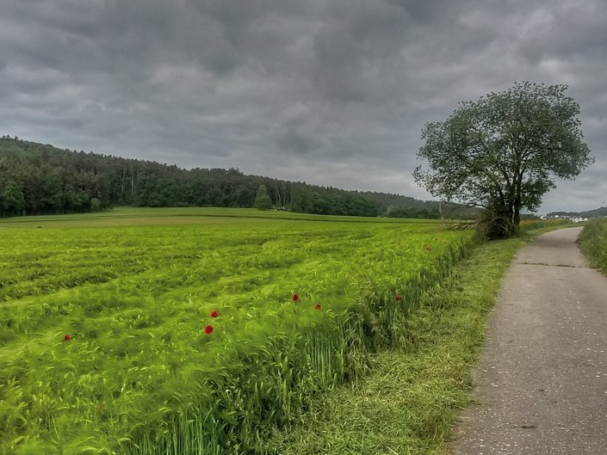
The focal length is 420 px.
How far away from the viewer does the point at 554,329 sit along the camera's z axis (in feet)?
26.0

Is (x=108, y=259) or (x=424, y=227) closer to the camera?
(x=108, y=259)

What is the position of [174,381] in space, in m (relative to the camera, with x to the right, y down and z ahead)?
(-1.09, 1.31, 3.58)

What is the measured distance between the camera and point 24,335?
807 centimetres

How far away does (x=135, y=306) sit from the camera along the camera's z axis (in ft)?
32.9

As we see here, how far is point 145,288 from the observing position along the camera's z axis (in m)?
12.8

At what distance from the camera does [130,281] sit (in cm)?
1393

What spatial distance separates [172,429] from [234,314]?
140 inches

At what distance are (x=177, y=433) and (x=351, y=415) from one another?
198 cm

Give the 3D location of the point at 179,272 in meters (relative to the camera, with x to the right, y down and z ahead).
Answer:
(-4.77, 1.73, 16.15)

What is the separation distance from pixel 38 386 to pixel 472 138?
3650cm

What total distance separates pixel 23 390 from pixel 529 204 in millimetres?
38200

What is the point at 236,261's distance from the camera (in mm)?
18942

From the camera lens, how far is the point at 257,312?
635cm

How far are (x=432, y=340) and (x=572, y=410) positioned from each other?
2704 millimetres

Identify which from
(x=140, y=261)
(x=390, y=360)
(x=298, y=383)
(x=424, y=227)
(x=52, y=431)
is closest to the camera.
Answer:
(x=52, y=431)

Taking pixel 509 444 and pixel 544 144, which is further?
pixel 544 144

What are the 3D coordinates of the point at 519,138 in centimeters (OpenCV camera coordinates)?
(1823, -747, 3508)

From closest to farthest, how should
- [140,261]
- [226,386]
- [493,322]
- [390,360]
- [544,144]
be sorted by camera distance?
1. [226,386]
2. [390,360]
3. [493,322]
4. [140,261]
5. [544,144]

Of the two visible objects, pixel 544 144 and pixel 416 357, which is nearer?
pixel 416 357

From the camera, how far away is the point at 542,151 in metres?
34.2

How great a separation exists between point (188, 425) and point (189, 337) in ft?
7.27

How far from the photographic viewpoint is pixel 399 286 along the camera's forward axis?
8.20 meters
